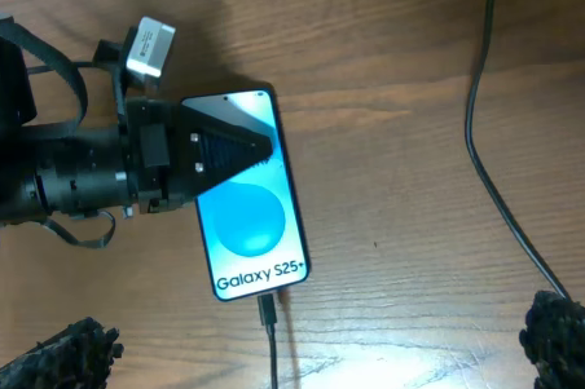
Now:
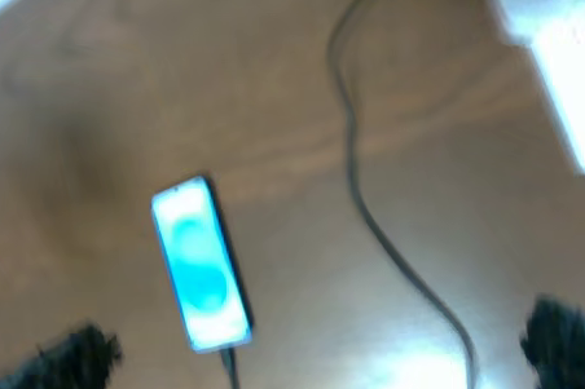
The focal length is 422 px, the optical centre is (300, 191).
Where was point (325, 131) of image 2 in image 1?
[443, 61]
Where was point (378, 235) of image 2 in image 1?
[492, 190]
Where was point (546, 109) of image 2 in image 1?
out of view
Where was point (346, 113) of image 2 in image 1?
[473, 43]
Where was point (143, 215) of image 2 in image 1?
hidden
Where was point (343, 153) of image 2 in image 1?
[462, 89]
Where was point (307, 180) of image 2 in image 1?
[411, 116]
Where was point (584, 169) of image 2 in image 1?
out of view
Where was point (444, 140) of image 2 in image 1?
out of view
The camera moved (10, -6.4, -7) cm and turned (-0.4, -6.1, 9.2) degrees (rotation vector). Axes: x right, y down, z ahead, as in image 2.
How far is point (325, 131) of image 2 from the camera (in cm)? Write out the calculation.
Same point in image 1: (443, 61)
Lens distortion: small
Without the rotation = (443, 61) rotated by (0.4, 6.1, -9.2) degrees = (471, 27)
Parallax in x = 471 − 325 = 146 px
Pixels from centre = 471 − 300 = 171 px
Depth = (focal length × move right − pixels from centre × move ahead) ÷ parallax = (422 × 10 − 171 × (-7)) ÷ 146 = (4220 − (-1197)) ÷ 146 = 5417 ÷ 146 = 37.1 cm
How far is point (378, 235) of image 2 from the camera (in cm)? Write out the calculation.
Same point in image 1: (492, 190)
Lens distortion: small
Without the rotation = (492, 190) rotated by (0.4, 6.1, -9.2) degrees = (546, 151)
Parallax in x = 546 − 378 = 168 px
Pixels from centre = 546 − 300 = 246 px
Depth = (focal length × move right − pixels from centre × move ahead) ÷ parallax = (422 × 10 − 246 × (-7)) ÷ 168 = (4220 − (-1722)) ÷ 168 = 5942 ÷ 168 = 35.4 cm
